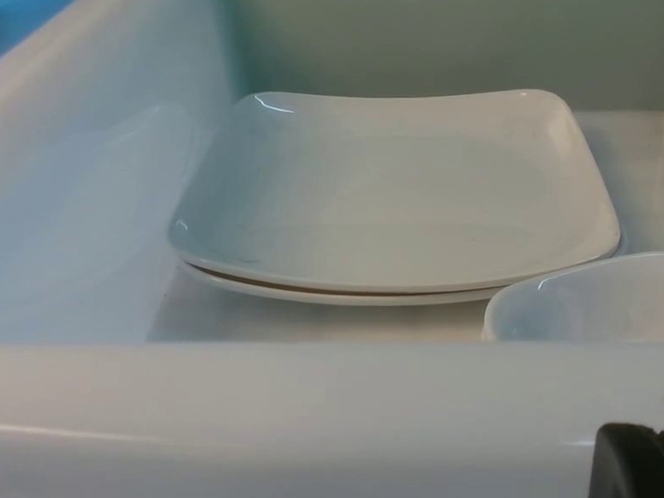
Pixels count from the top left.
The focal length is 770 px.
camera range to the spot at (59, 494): 13.2 centimeters
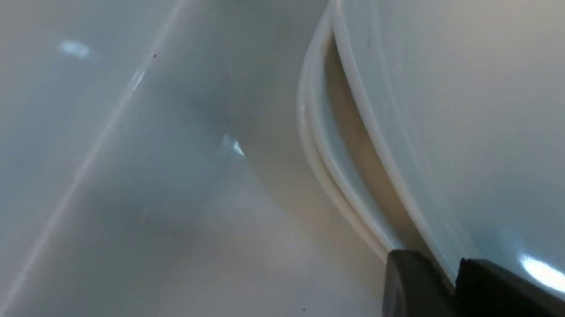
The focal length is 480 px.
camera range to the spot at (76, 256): 13.3 centimeters
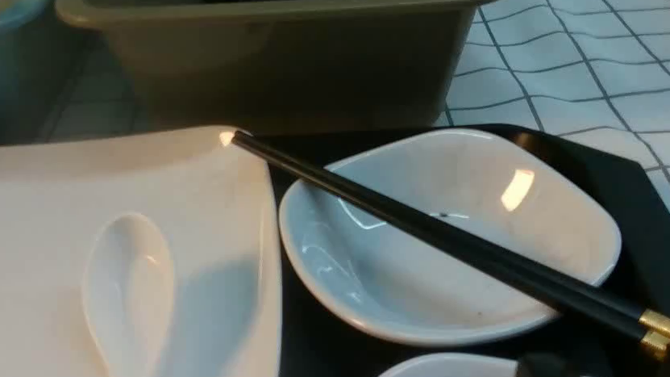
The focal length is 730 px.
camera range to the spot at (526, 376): 10.1 centimeters
